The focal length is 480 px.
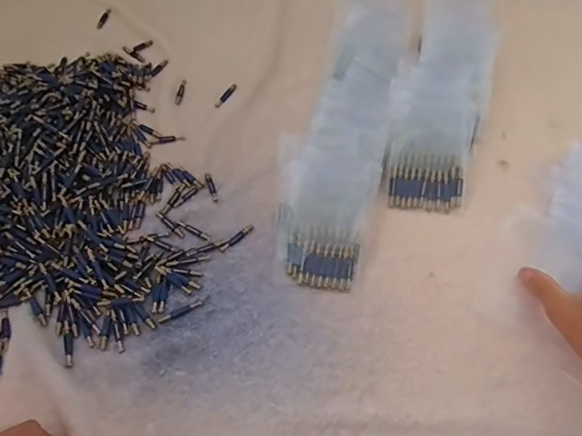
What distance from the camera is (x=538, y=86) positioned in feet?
1.932

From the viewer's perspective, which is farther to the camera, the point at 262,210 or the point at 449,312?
the point at 262,210

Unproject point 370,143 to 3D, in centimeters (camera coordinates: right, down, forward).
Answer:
(7.5, -7.3, 47.2)

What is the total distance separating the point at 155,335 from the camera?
402 millimetres

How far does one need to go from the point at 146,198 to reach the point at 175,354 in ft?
0.536

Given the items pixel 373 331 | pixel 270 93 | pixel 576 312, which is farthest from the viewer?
pixel 270 93

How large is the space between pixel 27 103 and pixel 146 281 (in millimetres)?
255

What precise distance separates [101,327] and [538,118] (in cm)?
51.4

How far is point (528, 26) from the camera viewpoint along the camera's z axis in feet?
2.084

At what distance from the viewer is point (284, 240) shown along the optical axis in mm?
448

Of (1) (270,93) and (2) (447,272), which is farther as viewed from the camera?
(1) (270,93)

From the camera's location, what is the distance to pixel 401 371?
40.4 centimetres

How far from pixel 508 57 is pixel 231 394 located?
0.505 m

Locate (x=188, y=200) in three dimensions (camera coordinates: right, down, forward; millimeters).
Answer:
(-105, -18, 479)

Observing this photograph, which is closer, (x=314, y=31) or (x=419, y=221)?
(x=419, y=221)

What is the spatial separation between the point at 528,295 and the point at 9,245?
467 millimetres

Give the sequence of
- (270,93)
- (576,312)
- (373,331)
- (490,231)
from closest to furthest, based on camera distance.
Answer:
(576,312) < (373,331) < (490,231) < (270,93)

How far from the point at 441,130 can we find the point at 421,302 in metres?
0.173

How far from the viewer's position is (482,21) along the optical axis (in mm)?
614

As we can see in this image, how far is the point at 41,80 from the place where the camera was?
0.542 metres

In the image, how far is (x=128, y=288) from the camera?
0.420m

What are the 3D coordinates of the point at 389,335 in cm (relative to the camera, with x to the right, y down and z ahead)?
(8.3, 10.1, 41.9)

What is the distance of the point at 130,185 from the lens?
18.83 inches
